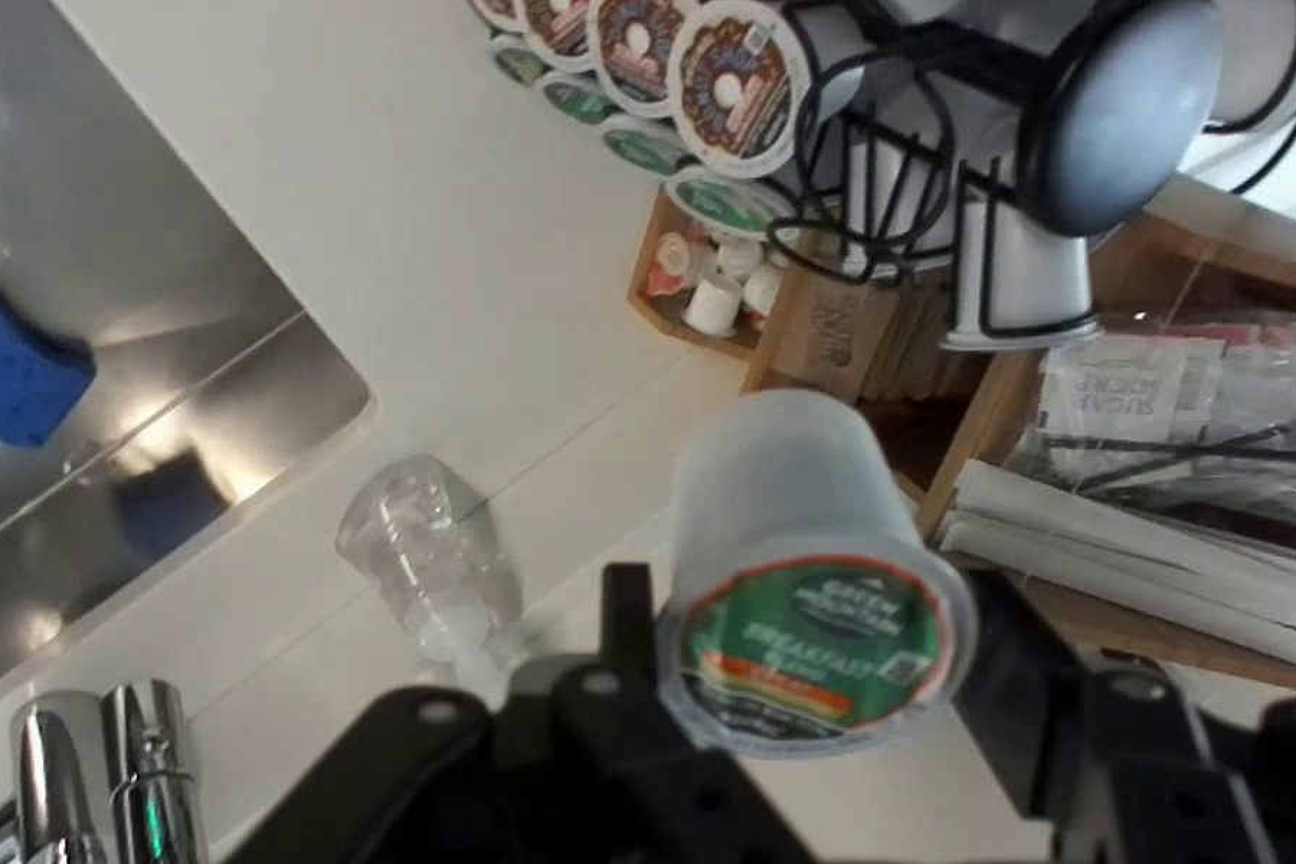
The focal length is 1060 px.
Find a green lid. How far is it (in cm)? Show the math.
Position in the image: (818, 648)
Opposite edges: (681, 690), (948, 605)
Size in the image = sqrt((948 - 681)^2 + (690 - 605)^2) = 280 px
Real size: about 3.9 cm
Depth = focal length * real size / size in the image = 1060 * 3.9 / 280 = 14.8 cm
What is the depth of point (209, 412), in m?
0.769
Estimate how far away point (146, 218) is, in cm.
67.7
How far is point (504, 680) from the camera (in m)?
0.570
